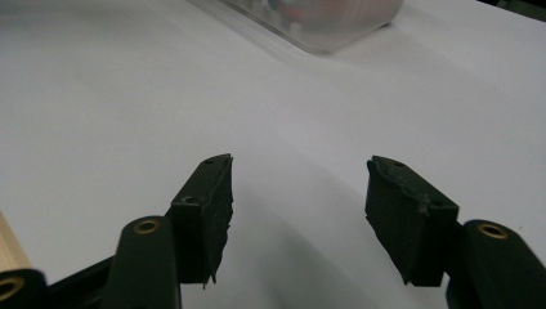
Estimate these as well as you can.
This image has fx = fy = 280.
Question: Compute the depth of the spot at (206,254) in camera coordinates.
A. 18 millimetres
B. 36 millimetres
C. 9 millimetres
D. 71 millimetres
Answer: D.

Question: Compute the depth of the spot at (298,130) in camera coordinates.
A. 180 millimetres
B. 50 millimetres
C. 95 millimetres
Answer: A.

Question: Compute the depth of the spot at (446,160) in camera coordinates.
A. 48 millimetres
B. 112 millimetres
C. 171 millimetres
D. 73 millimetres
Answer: C.

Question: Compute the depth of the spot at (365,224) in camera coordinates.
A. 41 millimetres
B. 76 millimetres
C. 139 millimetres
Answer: C.

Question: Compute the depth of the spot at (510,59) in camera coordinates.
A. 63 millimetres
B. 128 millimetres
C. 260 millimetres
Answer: C.

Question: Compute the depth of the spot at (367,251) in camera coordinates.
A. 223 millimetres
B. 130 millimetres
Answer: B.

